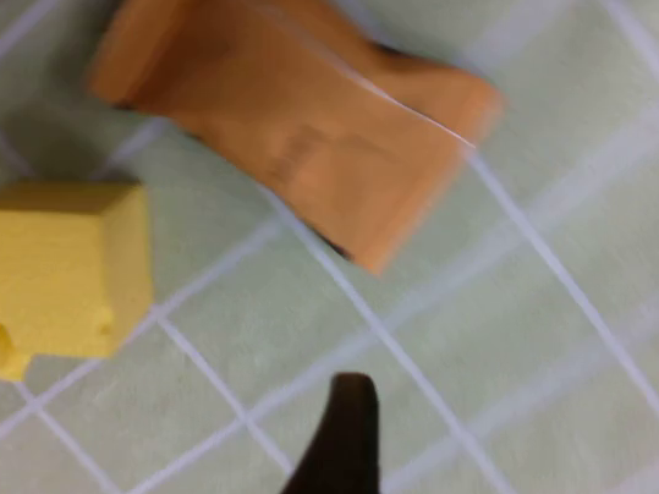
**Question:** From where this photo was taken, how far away is the point at (450, 429), in metres? A rough figure will do. Answer in JSON.
**Answer:** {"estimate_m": 0.23}

**Question:** Estimate the distance between the camera and the point at (9, 40). (in metres) A rough figure will do. Answer in JSON.
**Answer:** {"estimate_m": 0.21}

**Question:** need distance the point at (318, 476) to the point at (450, 429)
(in metres) A rough figure will do. Answer in JSON.
**Answer:** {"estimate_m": 0.16}

**Question:** Work out how far the point at (604, 493) is from the camera's viewpoint. (in metres) A rough figure will do. Answer in JSON.
**Answer:** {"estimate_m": 0.23}

**Question:** What's the depth to the point at (318, 476), in metres? A rough figure will do. Answer in JSON.
**Answer:** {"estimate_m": 0.08}

**Question:** Check whether the distance from the camera to the point at (520, 71) exceeds 0.4 m. Answer in JSON.
**Answer:** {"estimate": false}

**Question:** What distance separates the point at (286, 399) from the camera, in metres? A rough figure will do. Answer in JSON.
**Answer:** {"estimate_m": 0.23}

**Question:** So how far away from us is the point at (20, 416) in this picture, in metres? A rough figure will do. Answer in JSON.
**Answer:** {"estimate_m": 0.23}

